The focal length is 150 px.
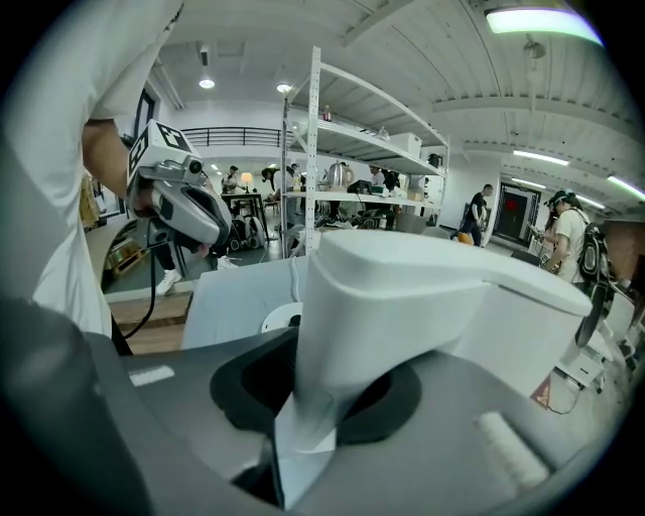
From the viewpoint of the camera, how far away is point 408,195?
140.2 cm

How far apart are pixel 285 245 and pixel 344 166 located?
91.2cm

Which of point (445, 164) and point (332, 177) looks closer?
point (332, 177)

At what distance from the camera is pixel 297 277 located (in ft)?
1.577

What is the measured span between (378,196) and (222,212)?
116.2 cm

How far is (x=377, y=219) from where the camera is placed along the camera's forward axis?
1.626 metres

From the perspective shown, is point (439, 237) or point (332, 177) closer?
point (332, 177)

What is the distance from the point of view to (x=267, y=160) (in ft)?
19.640

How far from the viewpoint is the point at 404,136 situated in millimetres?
1106

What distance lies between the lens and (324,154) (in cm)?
135.2

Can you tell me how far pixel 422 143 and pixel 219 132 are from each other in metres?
6.986

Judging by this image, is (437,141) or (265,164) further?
(265,164)

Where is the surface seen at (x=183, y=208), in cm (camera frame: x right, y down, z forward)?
(-13.9, -4.7, 12.3)

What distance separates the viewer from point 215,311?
0.315 metres

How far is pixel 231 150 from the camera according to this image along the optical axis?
16.482 feet

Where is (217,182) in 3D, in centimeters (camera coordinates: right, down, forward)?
(-460.5, -317.5, 576.8)

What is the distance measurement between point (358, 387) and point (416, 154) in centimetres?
181.5

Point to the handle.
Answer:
(432, 293)
